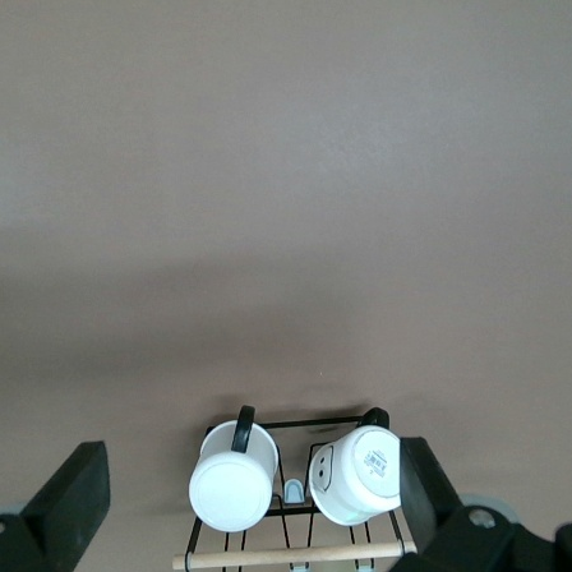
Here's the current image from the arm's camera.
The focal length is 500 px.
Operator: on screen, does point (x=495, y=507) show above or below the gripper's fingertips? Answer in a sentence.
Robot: In the picture, point (x=495, y=507) is below the gripper's fingertips.
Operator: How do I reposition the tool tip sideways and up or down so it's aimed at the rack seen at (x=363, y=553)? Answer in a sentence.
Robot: You'd go 89 millimetres to the right and 263 millimetres down.
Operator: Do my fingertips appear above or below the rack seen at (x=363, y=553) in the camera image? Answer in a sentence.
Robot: The fingertips appear above the rack seen at (x=363, y=553) in the camera image.
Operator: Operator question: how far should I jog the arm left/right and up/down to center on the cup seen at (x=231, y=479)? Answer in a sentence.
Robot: The move is 41 millimetres to the left and 183 millimetres down.
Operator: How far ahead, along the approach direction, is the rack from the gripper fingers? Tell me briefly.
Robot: Roughly 298 millimetres ahead of the tips.
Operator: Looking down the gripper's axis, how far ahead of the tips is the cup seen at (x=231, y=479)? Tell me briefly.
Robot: 298 millimetres or so.
